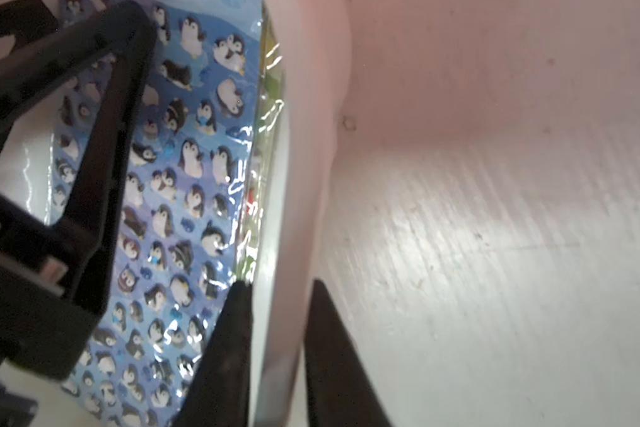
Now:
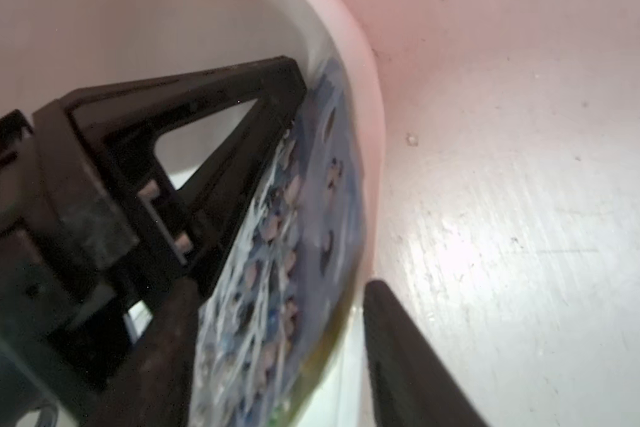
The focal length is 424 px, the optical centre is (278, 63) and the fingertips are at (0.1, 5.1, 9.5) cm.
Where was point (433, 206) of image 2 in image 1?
[380, 200]
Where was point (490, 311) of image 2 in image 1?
[457, 321]
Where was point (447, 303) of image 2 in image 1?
[406, 313]
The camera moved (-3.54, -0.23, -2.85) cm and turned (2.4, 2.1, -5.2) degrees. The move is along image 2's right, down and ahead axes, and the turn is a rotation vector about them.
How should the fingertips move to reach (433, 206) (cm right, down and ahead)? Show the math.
Same point in image 1: (380, 200)
Lens distortion: small
With the camera's turn undone = (380, 200) rotated by (-2.4, -2.1, 5.2) degrees = (351, 227)
Disparity in x = 351 − 433 = -82 px
Pixels from centre = 351 − 278 = 73 px
Depth = (focal length × move right − pixels from centre × move ahead) / disparity = (424 × (-3.54) − 73 × (-2.85)) / (-82) = (-1500.96 − (-208.05)) / (-82) = -1292.91 / (-82) = 15.8 cm
Right of the camera ≈ 5.8 cm
Down from the camera ≈ 5.0 cm
Offset = (right, down, depth) − fingertips = (5.8, 5.0, 15.8) − (0.1, 5.1, 9.5) = (5.7, -0.1, 6.3) cm
If I closed now, would that point be between the fingertips? no
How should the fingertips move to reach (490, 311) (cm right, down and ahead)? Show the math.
Same point in image 1: (457, 321)
Lens distortion: small
With the camera's turn undone = (457, 321) rotated by (-2.4, -2.1, 5.2) degrees = (419, 357)
Disparity in x = 419 − 490 = -71 px
Pixels from centre = 419 − 278 = 141 px
Depth = (focal length × move right − pixels from centre × move ahead) / disparity = (424 × (-3.54) − 141 × (-2.85)) / (-71) = (-1500.96 − (-401.85)) / (-71) = -1099.11 / (-71) = 15.5 cm
Right of the camera ≈ 7.8 cm
Down from the camera ≈ 8.5 cm
Offset = (right, down, depth) − fingertips = (7.8, 8.5, 15.5) − (0.1, 5.1, 9.5) = (7.7, 3.4, 6.0) cm
If I closed now, would that point be between the fingertips? no
